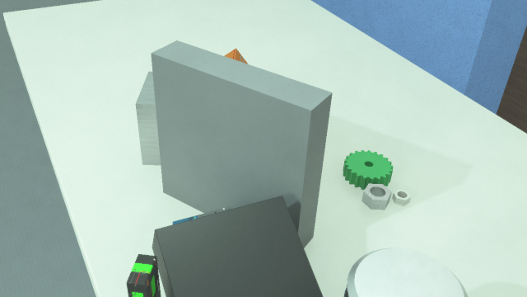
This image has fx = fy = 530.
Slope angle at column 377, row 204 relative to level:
89°
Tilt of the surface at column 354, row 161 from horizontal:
0°
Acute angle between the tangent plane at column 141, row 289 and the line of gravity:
1°
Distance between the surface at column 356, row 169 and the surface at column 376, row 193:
3.4 cm
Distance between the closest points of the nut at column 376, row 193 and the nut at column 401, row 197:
0.5 cm
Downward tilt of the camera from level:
35°
